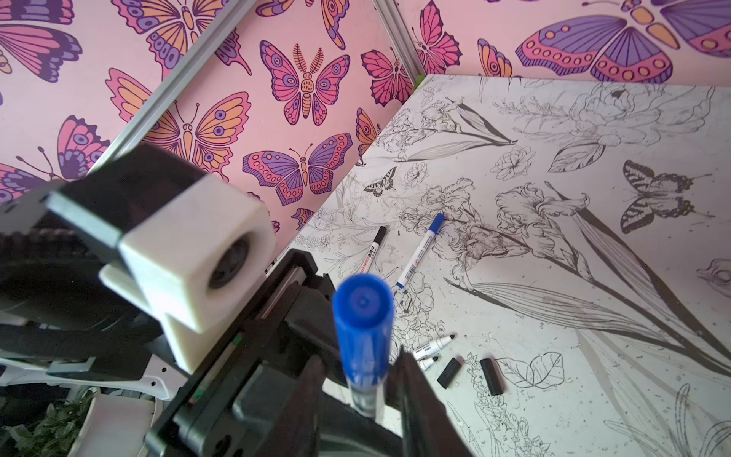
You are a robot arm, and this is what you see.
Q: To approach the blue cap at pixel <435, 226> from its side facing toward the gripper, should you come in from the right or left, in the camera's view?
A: left
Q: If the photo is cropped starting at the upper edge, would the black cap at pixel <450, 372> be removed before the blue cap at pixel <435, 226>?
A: no
